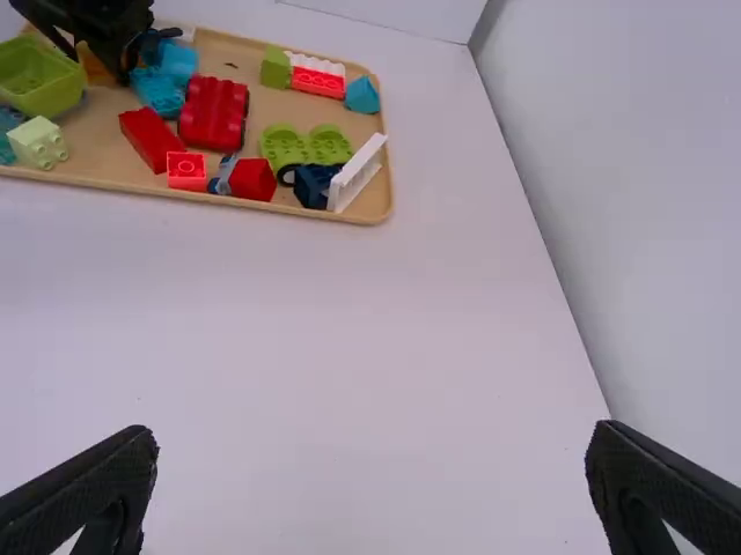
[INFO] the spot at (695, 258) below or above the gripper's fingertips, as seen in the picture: above
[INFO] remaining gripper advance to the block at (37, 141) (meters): 0.301
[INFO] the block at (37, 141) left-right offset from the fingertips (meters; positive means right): -0.270
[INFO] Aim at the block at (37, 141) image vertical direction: up
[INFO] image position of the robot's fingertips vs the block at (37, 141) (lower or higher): lower
